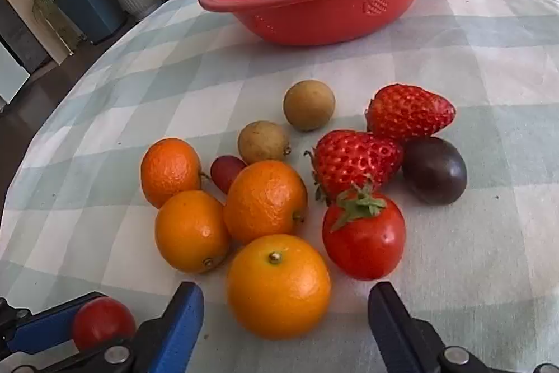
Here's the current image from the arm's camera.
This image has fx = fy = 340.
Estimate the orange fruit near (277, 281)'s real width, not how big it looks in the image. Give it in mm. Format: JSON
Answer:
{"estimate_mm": 36}
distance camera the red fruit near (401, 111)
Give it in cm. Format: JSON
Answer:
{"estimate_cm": 13.5}
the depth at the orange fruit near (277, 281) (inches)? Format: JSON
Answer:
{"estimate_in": 4.3}
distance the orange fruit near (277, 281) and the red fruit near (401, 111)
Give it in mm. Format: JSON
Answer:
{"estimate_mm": 86}
